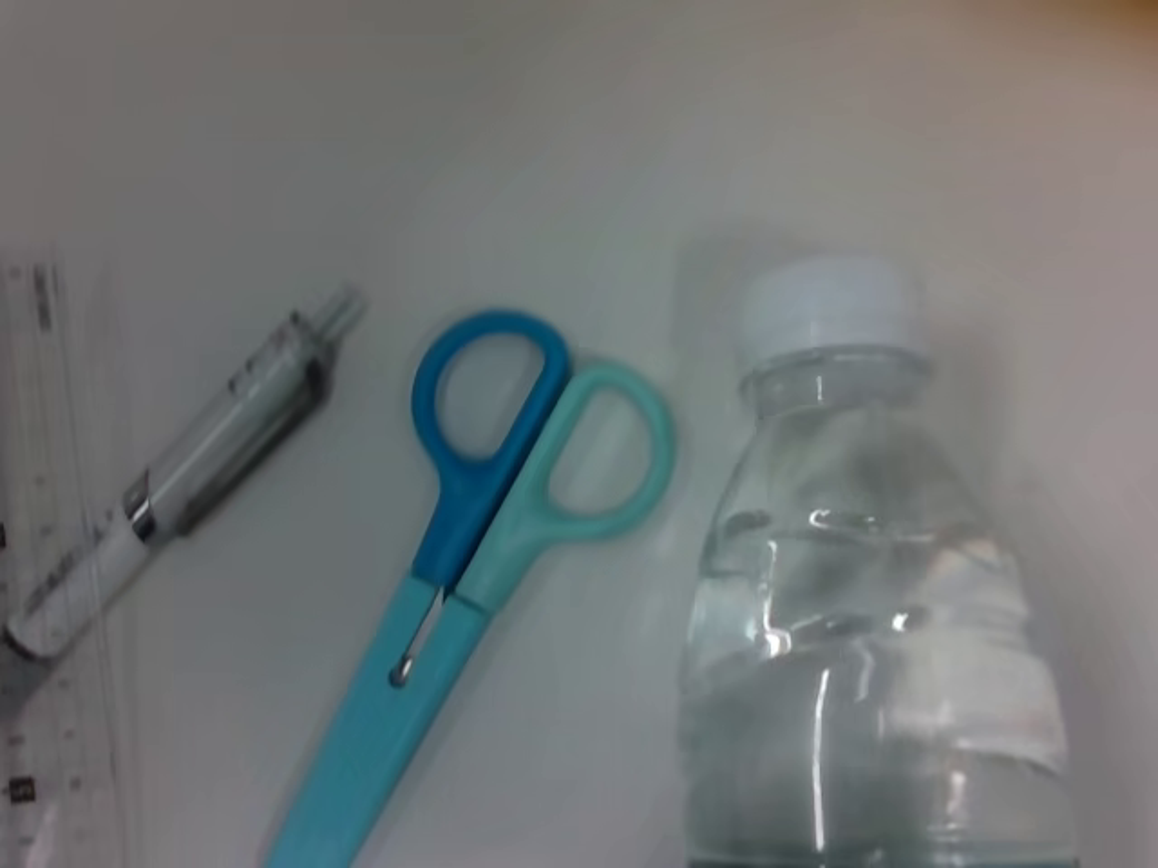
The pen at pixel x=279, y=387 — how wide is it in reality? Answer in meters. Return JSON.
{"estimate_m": 0.015}

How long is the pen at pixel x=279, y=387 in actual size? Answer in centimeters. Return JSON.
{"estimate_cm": 9.9}

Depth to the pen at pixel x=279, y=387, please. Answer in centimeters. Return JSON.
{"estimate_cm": 22.2}

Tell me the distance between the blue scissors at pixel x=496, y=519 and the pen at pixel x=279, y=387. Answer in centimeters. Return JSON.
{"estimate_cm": 5.2}

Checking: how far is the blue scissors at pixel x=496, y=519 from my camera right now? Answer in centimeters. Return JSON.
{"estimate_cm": 21.4}

